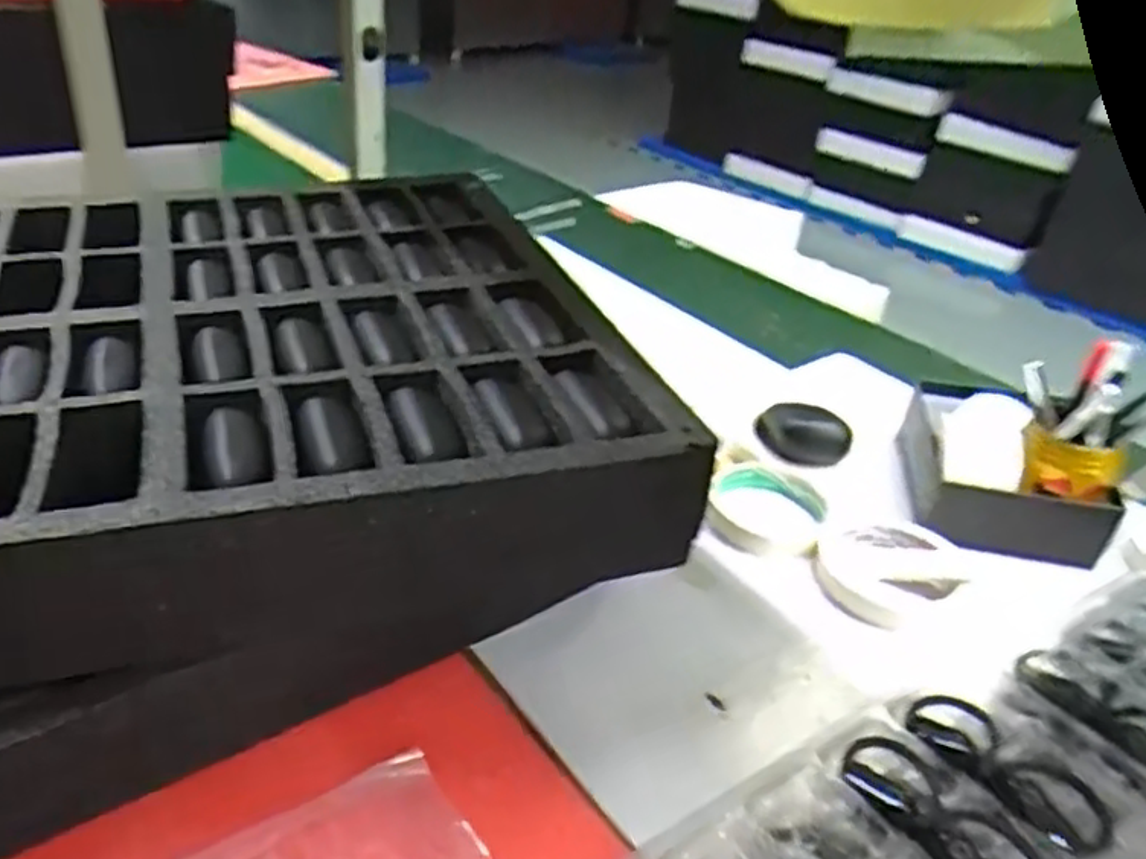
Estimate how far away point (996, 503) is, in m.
0.646
